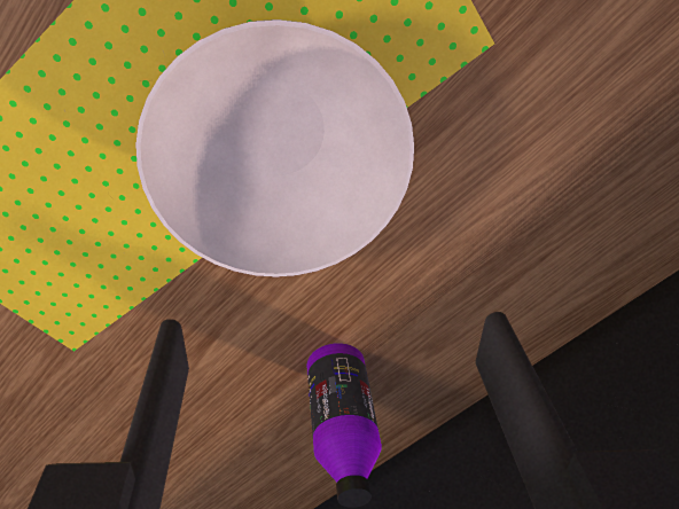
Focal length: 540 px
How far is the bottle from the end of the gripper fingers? 37.4 centimeters
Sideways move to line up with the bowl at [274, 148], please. left 2.3 centimeters
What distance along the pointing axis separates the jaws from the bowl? 30.6 centimeters
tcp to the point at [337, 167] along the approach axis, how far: 30.1 centimeters
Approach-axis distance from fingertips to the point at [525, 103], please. 31.6 centimeters
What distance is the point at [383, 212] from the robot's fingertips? 27.8 centimeters
